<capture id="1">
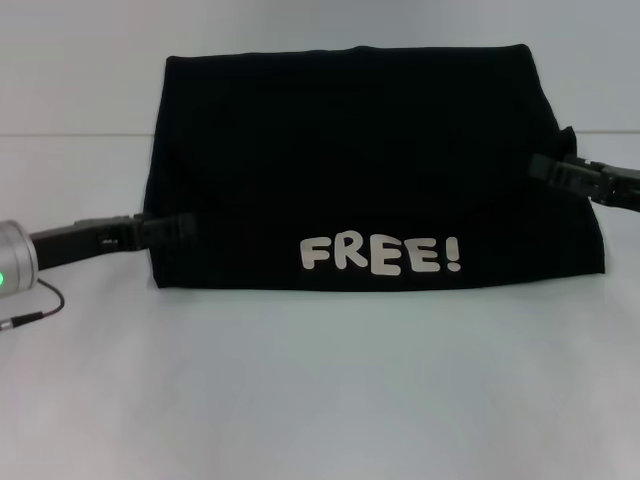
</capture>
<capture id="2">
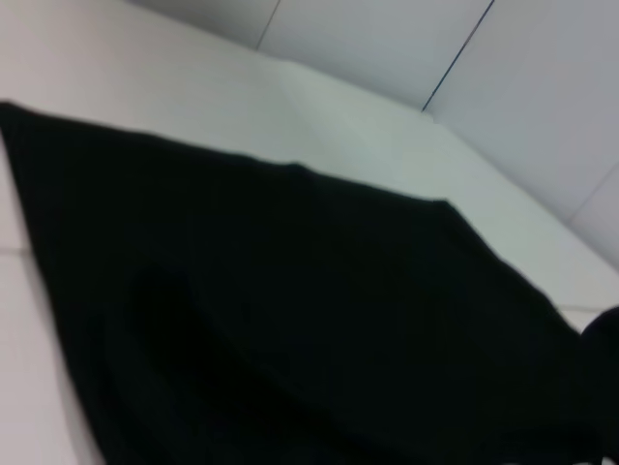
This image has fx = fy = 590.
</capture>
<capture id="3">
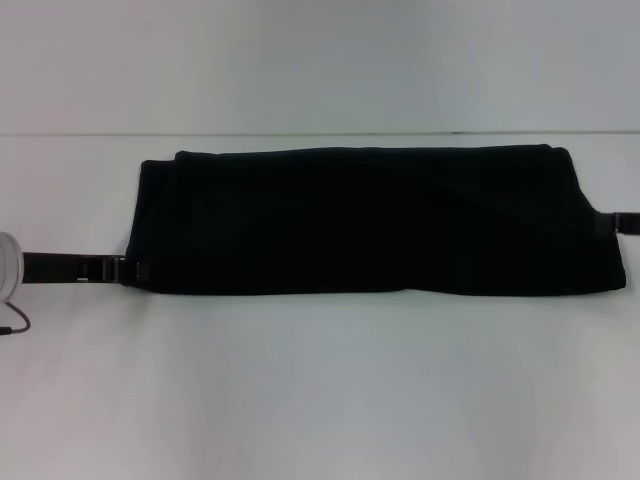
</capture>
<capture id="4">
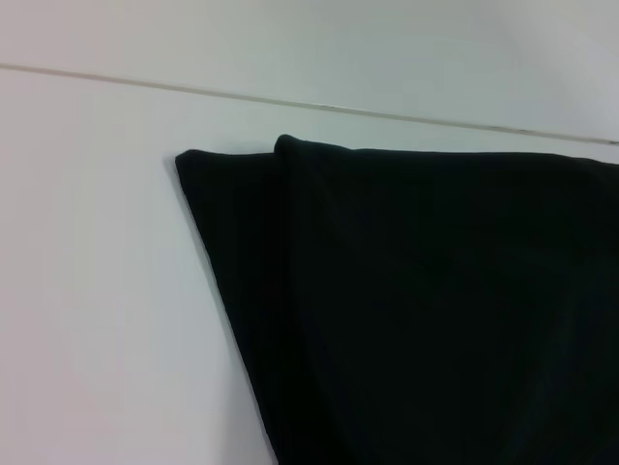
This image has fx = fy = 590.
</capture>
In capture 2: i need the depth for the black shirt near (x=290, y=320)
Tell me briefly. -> That's 14.6 inches.
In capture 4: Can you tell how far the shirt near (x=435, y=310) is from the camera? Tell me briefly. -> Somewhere near 10.5 inches.
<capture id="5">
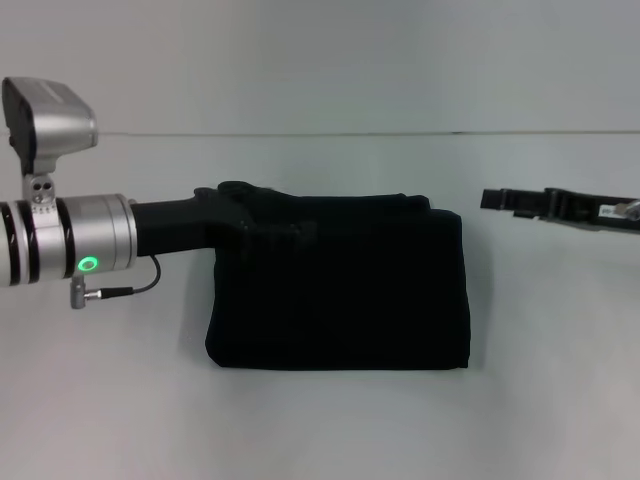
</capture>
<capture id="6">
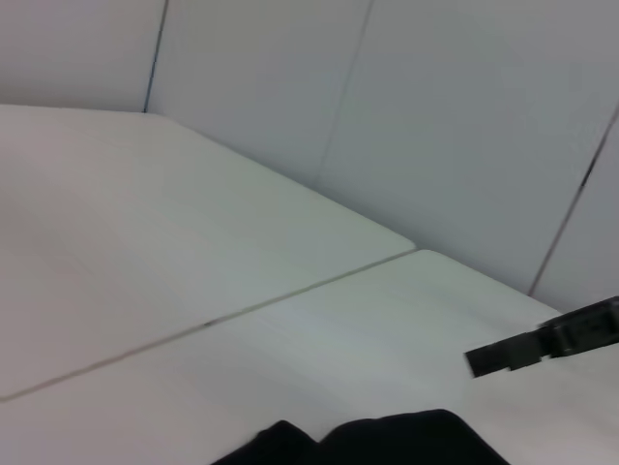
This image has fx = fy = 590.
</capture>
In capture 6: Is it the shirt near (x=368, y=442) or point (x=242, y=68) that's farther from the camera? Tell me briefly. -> Point (x=242, y=68) is farther.
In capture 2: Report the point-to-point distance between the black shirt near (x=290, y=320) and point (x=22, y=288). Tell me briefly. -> Roughly 6.1 inches in a straight line.
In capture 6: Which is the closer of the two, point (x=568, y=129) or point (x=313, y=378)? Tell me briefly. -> Point (x=313, y=378), I think.
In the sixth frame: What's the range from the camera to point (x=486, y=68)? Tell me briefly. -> Looks like 31.4 inches.
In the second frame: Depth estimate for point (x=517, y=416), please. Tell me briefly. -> Point (x=517, y=416) sits about 16.1 inches away.
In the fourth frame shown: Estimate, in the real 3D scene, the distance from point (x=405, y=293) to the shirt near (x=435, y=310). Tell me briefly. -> Somewhere around 0.6 inches.
